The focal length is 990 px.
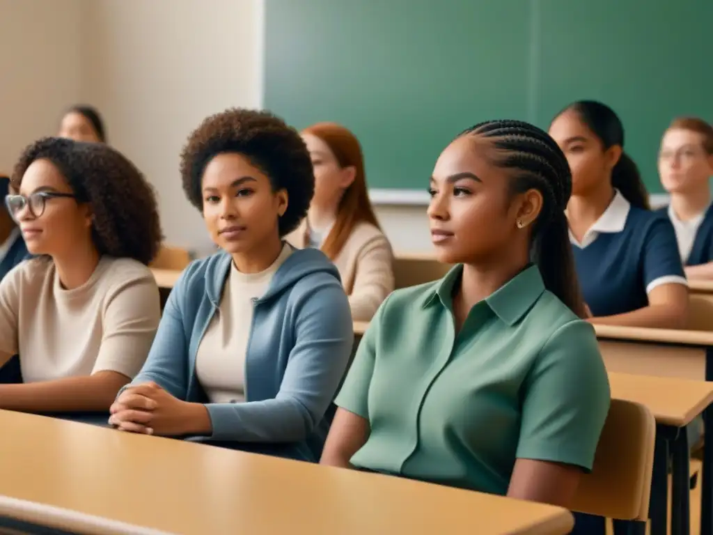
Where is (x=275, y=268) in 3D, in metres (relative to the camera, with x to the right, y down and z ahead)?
(-0.16, 0.00, 1.98)

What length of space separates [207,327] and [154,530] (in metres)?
1.00

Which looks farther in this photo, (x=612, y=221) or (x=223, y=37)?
(x=223, y=37)

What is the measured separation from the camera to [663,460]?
1855 millimetres

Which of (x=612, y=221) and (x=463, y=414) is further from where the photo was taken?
(x=612, y=221)

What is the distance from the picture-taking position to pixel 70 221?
7.41ft

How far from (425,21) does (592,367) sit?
4340mm

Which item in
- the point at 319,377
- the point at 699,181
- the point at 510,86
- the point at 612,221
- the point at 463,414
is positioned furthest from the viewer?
the point at 510,86

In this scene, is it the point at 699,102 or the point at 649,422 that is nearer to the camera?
the point at 649,422

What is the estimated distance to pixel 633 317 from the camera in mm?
2838

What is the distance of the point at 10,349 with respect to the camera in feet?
7.60

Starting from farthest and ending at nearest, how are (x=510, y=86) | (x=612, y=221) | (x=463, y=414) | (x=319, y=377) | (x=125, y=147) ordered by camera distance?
(x=125, y=147), (x=510, y=86), (x=612, y=221), (x=319, y=377), (x=463, y=414)

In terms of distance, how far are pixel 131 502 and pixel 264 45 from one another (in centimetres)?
510

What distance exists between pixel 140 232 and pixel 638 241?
5.10ft

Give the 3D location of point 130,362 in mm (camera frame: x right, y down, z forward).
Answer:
(-487, 205, 2143)

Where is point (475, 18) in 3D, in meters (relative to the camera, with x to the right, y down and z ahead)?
(0.64, -1.33, 5.30)

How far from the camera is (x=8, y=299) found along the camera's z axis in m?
2.31

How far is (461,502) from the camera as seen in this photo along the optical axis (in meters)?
1.10

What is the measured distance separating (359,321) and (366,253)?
469 millimetres

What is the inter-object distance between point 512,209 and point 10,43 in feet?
16.9

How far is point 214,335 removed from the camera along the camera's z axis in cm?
196

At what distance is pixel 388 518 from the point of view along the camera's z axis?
1034 mm

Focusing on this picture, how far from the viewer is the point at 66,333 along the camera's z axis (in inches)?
88.8
